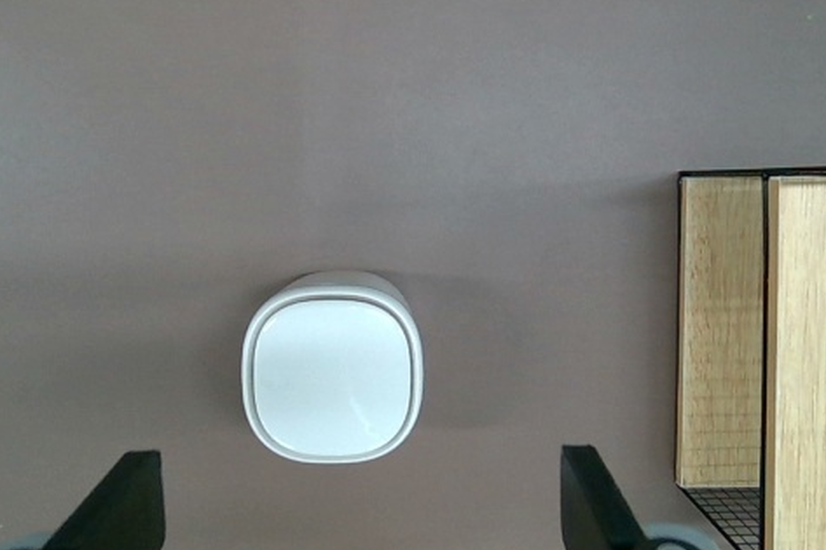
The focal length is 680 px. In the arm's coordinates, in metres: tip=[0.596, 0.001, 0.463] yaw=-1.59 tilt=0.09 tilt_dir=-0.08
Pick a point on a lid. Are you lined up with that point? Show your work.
Lid: at (330, 364)
Going straight down, the gripper lands at: (401, 248)
Error right in the image ≈ -0.051 m
Error up in the image ≈ -0.070 m
Image right, in the arm's axes = (cos(yaw), sin(yaw)) = (cos(-1.59), sin(-1.59)) = (-0.019, -1.000)
Image up, in the arm's axes = (-sin(yaw), cos(yaw)) = (1.000, -0.019)
Move = error right · image right + error up · image up = -0.051 · (-0.019, -1.000) + (-0.070) · (1.000, -0.019) = (-0.069, 0.052) m
Target = tip + move = (0.596, 0.001) + (-0.069, 0.052) = (0.527, 0.053) m
Distance to move = √((-0.069)² + 0.052²) = 0.086 m
Lined up (within 0.02 m)? 0.086 ≥ 0.02, so no
